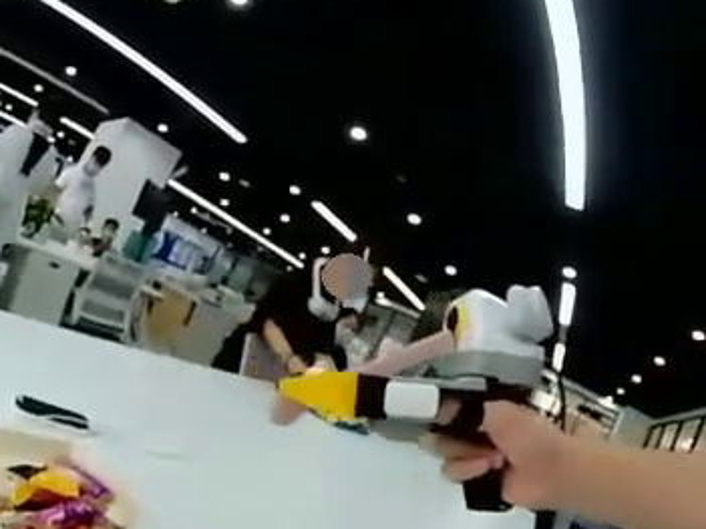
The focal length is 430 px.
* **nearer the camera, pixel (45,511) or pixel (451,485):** pixel (45,511)
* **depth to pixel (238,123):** 14.2 ft
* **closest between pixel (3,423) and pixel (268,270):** pixel (3,423)
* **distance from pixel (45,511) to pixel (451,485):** 4.5 ft
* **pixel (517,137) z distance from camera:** 10.0 ft
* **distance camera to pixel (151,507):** 1.3 ft
